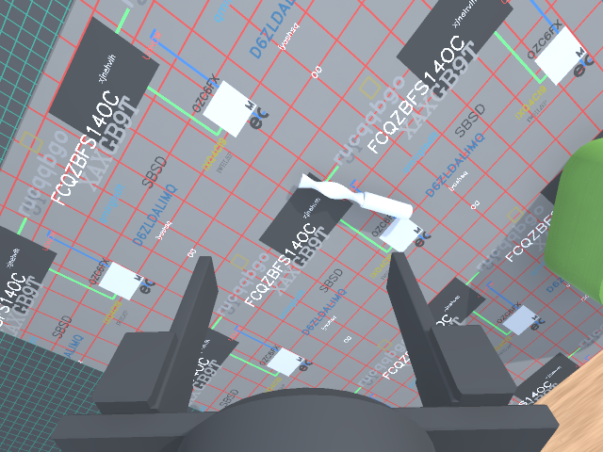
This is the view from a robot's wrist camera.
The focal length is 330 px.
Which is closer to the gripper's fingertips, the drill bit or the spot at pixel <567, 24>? drill bit
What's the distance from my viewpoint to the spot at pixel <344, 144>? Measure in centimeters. 22.9
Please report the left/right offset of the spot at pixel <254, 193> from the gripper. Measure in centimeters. left by 3.2
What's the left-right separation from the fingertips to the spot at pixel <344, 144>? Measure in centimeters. right by 3.0
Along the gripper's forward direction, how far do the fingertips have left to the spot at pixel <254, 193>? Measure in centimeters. 9.8
